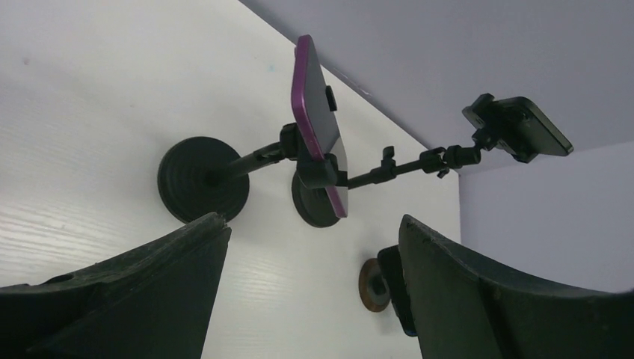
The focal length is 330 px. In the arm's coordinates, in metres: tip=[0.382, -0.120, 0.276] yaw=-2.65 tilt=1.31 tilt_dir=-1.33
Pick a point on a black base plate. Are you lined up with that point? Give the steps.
Black base plate: at (201, 153)
Where the gripper would land if lowered straight down: (141, 256)
Offset right in the image ≈ 0.041 m
Offset up in the image ≈ 0.123 m
Image right, in the arm's axes = (cos(yaw), sin(yaw)) = (cos(-2.65), sin(-2.65)) = (-0.882, -0.472)
Image up, in the arm's axes = (-sin(yaw), cos(yaw)) = (0.472, -0.882)
Move = offset right · image right + offset up · image up = 0.041 · (-0.882, -0.472) + 0.123 · (0.472, -0.882) = (0.022, -0.128) m
Target = tip + move = (0.382, -0.120) + (0.022, -0.128) = (0.404, -0.248) m
Length of the move = √(0.022² + (-0.128)²) = 0.130 m
Lined up (within 0.02 m)? 0.130 ≥ 0.02, so no
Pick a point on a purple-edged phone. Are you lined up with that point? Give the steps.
Purple-edged phone: at (315, 119)
Where the gripper would land if lowered straight down: (141, 256)
Offset right in the image ≈ 0.024 m
Offset up in the image ≈ 0.071 m
Image right, in the arm's axes = (cos(yaw), sin(yaw)) = (cos(-2.65), sin(-2.65)) = (-0.882, -0.472)
Image up, in the arm's axes = (-sin(yaw), cos(yaw)) = (0.472, -0.882)
Move = offset right · image right + offset up · image up = 0.024 · (-0.882, -0.472) + 0.071 · (0.472, -0.882) = (0.012, -0.074) m
Target = tip + move = (0.382, -0.120) + (0.012, -0.074) = (0.394, -0.194) m
Length of the move = √(0.012² + (-0.074)²) = 0.075 m
Lined up (within 0.02 m)? 0.075 ≥ 0.02, so no
